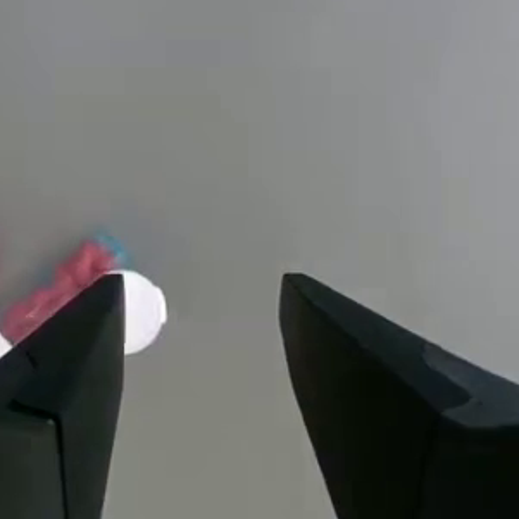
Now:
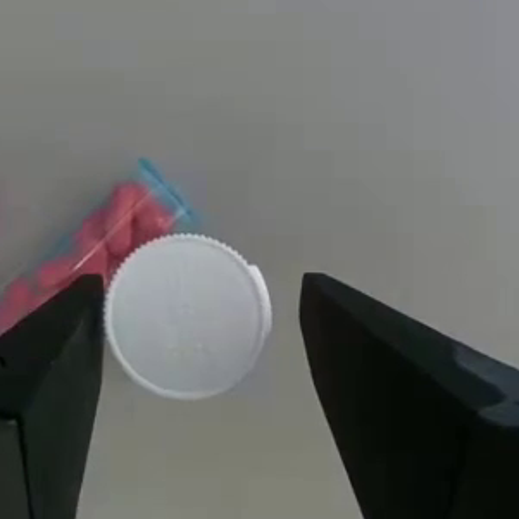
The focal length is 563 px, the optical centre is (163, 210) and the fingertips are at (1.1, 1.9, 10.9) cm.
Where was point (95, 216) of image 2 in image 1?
[67, 261]
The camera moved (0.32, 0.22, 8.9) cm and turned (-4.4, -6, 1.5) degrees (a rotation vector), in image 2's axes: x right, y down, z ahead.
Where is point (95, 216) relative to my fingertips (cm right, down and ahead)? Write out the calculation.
Match in image 1: (67, 261)
Lens distortion: small
Without the rotation = (67, 261) rotated by (4.4, 6, -1.5) degrees = (128, 219)
Shift in x = 128 - 95 = 33 px
Pixels from centre = 128 - 163 = -35 px
Depth = (focal length * move right - pixels from centre * move ahead) / shift = (563 * 0.32 - (-35) * 8.9) / 33 = (180.16 - (-311.5)) / 33 = 491.66 / 33 = 14.9 cm
Right of the camera = (x - centre x) * depth / focal length = (95 - 163) * 14.9 / 563 = -1.8 cm
Down from the camera = (y - centre y) * depth / focal length = (216 - 210) * 14.9 / 563 = 0.2 cm
From the fingertips = (right, down, depth) - fingertips = (-1.8, 0.2, 14.9) - (1.1, 1.9, 10.9) = (-2.9, -1.7, 4.0) cm
If I closed now, would that point be between the fingertips? no
